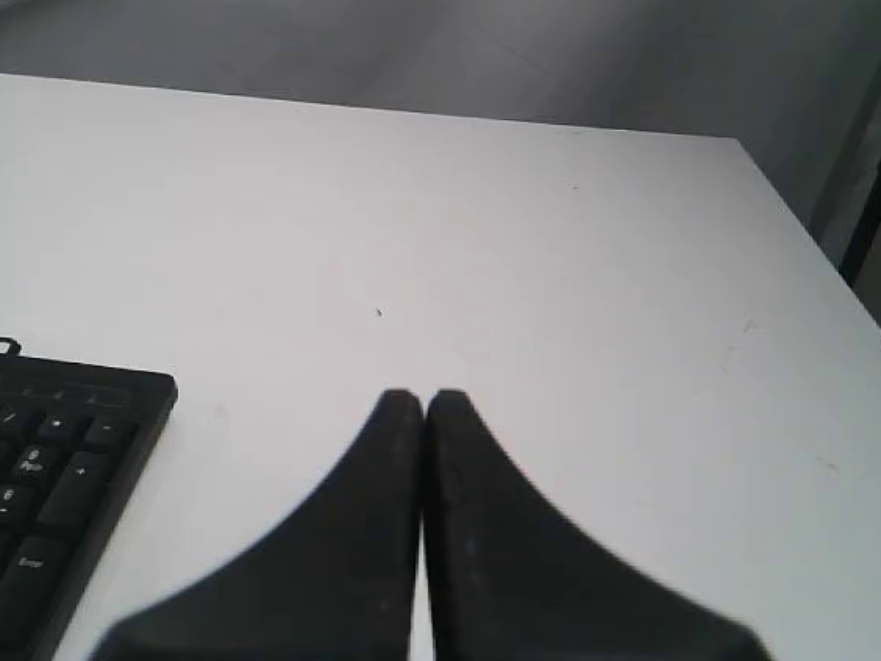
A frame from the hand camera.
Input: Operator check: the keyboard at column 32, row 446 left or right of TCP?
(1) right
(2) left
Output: 2
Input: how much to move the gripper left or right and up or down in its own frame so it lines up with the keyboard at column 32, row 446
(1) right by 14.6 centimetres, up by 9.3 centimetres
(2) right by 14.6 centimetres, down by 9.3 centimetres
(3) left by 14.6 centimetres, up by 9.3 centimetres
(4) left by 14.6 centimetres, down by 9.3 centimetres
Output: 4
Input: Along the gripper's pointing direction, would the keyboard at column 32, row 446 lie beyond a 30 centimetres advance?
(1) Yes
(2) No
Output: 2
